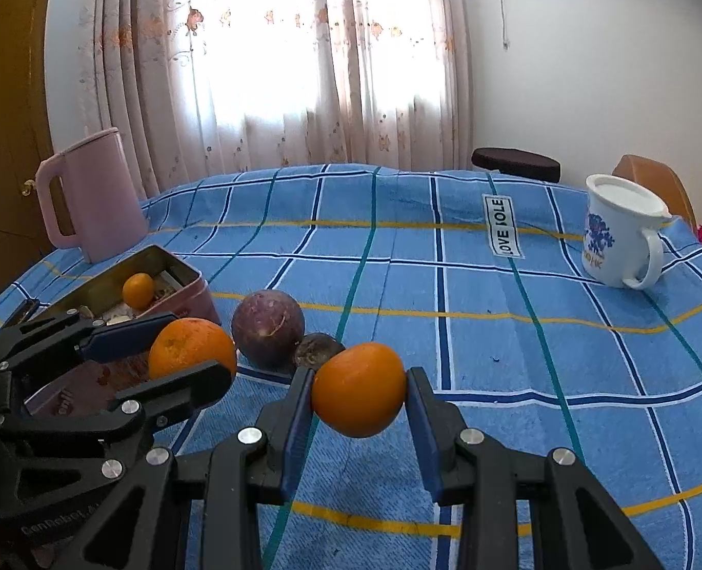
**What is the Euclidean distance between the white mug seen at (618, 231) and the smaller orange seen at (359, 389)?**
About 283 millimetres

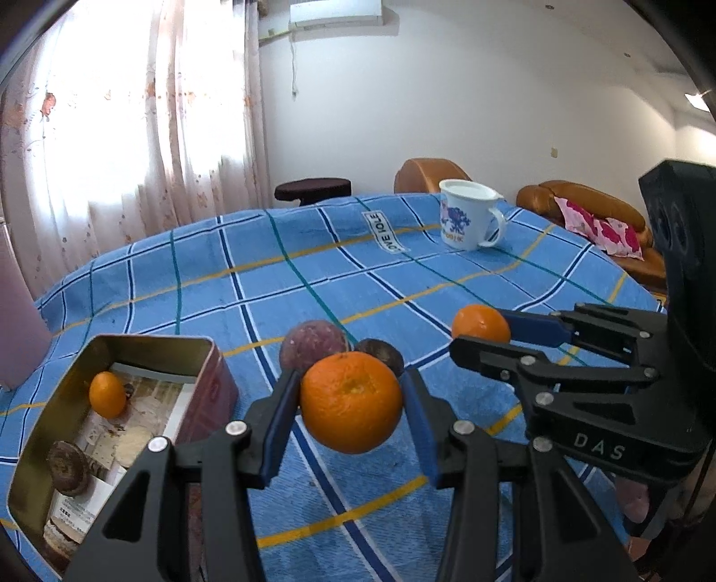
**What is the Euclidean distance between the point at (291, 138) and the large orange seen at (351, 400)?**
About 2576 millimetres

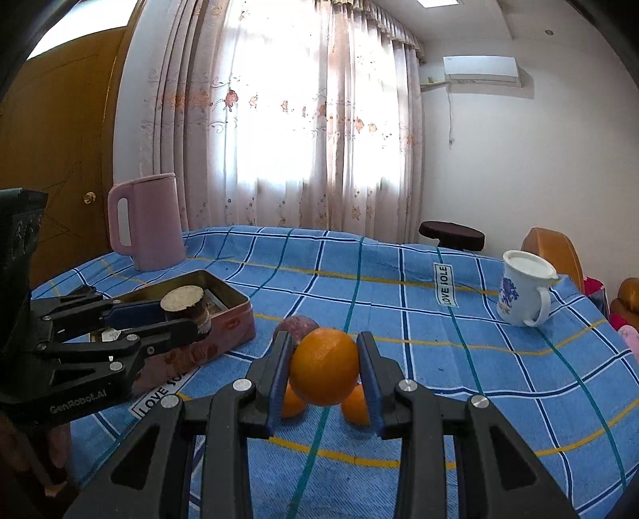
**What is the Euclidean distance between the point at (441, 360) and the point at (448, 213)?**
About 2403 millimetres

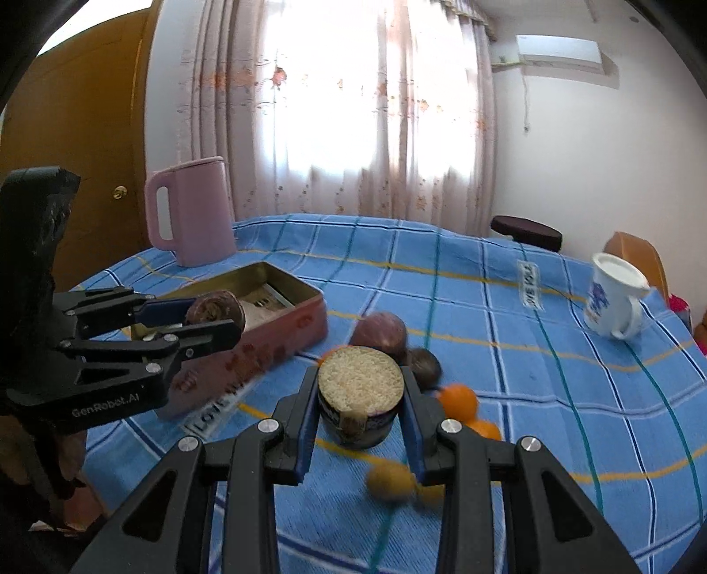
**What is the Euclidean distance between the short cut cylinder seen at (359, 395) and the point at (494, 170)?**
About 2609 millimetres

